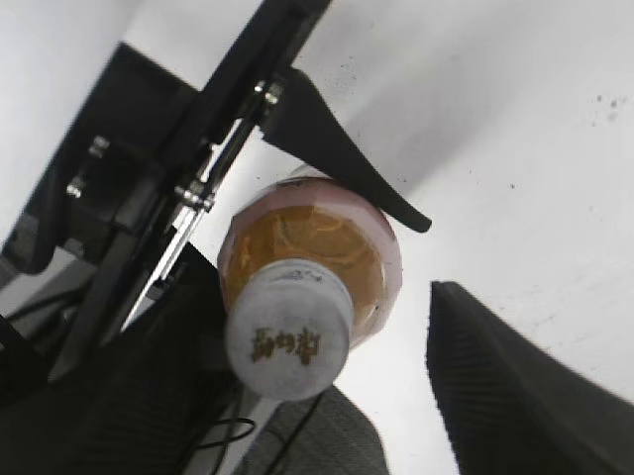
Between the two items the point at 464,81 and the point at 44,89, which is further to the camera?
the point at 464,81

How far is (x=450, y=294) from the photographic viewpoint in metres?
0.109

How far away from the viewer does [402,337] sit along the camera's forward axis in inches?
13.25

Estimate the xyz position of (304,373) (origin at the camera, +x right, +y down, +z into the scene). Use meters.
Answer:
(-0.003, 0.035, 0.110)

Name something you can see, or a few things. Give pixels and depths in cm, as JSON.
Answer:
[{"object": "amber tea", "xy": [317, 238], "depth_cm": 14.3}, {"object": "cap", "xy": [289, 341], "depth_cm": 11.0}]

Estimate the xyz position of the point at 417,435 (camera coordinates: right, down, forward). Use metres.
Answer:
(0.070, 0.155, 0.349)

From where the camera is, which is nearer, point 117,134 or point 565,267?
point 117,134

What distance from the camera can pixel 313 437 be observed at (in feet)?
3.823

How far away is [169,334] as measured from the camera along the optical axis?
0.321 feet

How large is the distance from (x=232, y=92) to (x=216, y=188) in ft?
0.098

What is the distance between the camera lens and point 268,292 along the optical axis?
11.1 centimetres

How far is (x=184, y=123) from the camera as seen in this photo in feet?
0.462

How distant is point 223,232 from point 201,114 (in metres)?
0.202

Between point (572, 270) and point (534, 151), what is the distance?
0.082 m

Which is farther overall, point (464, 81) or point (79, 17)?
point (464, 81)

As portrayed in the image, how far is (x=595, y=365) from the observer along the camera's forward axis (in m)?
0.327

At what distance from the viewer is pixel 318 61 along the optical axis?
0.308m

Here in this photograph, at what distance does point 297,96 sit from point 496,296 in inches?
9.19
